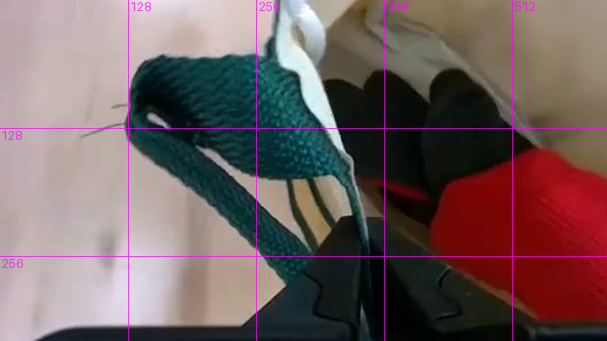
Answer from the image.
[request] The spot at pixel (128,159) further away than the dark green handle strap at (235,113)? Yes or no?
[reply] yes
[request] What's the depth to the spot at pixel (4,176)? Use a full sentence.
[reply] The spot at pixel (4,176) lies at roughly 0.213 metres from the camera.
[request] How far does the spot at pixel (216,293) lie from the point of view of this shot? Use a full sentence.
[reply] The depth of the spot at pixel (216,293) is 0.215 metres.
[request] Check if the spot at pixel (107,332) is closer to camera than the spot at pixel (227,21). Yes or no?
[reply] yes
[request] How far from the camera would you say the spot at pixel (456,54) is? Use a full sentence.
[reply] In camera coordinates, the spot at pixel (456,54) has a depth of 0.235 metres.
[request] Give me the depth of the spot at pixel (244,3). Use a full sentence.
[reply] Along the camera's viewing axis, the spot at pixel (244,3) is 0.245 metres out.
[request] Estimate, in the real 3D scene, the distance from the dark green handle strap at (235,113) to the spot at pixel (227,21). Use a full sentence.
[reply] The actual distance between the dark green handle strap at (235,113) and the spot at pixel (227,21) is close to 0.157 metres.
